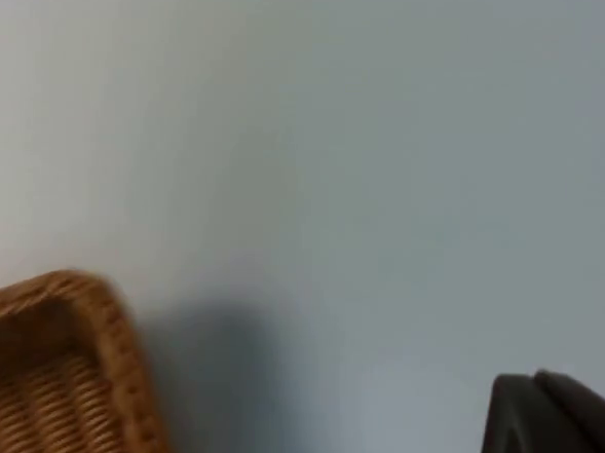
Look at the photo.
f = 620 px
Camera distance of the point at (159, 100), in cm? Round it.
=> 42 centimeters
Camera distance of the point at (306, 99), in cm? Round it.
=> 42 centimeters
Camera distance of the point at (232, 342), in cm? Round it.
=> 40 centimeters
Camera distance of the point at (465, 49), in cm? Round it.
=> 42 centimeters
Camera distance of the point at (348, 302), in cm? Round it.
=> 40 centimeters
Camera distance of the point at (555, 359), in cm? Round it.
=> 40 centimeters
